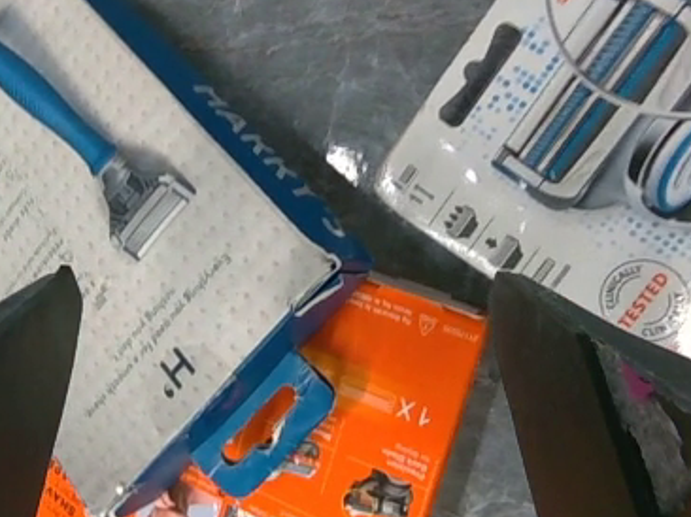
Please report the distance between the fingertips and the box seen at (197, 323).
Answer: Right now, the box seen at (197, 323) is 76 mm from the gripper tips.
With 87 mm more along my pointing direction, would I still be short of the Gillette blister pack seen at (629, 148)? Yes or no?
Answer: no
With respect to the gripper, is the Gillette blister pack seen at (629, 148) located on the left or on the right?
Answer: In the photo, the Gillette blister pack seen at (629, 148) is found to the right of the gripper.
